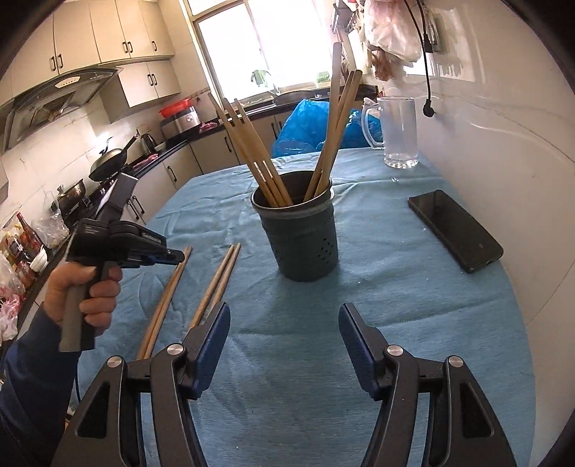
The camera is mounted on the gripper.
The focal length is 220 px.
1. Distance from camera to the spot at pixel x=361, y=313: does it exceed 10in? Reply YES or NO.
NO
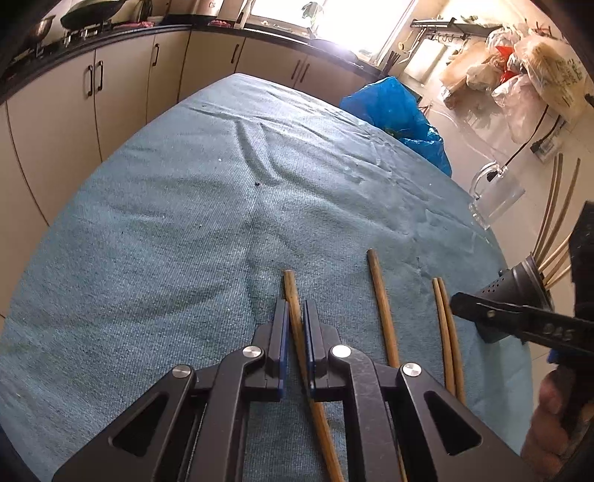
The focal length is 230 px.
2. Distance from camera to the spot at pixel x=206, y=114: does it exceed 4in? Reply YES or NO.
YES
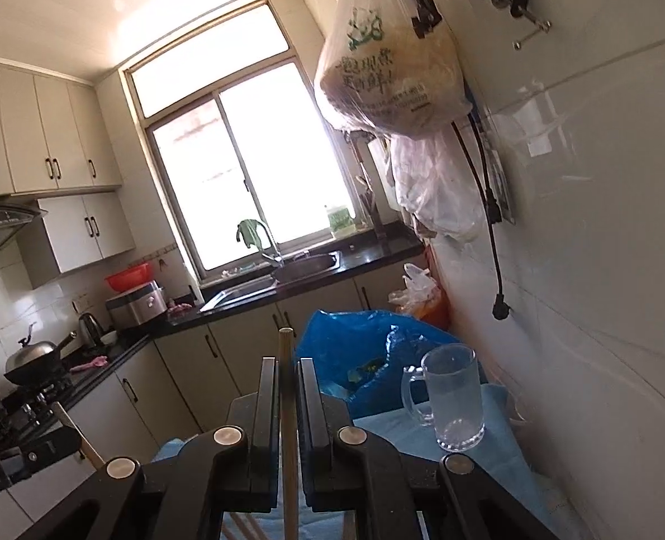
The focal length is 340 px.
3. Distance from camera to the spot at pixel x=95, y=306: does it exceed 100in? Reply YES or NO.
NO
